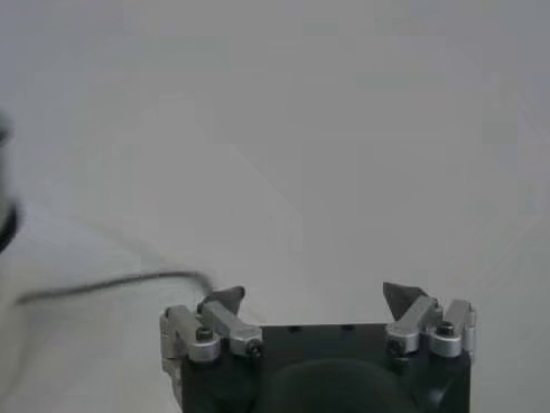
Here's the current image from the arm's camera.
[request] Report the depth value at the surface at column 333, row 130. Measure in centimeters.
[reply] 38 centimetres
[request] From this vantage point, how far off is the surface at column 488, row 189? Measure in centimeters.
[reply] 32 centimetres
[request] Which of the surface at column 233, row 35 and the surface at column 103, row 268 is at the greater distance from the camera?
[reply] The surface at column 103, row 268
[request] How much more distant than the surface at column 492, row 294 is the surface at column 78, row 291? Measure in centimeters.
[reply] 14 centimetres
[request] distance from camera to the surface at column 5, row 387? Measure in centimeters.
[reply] 35 centimetres
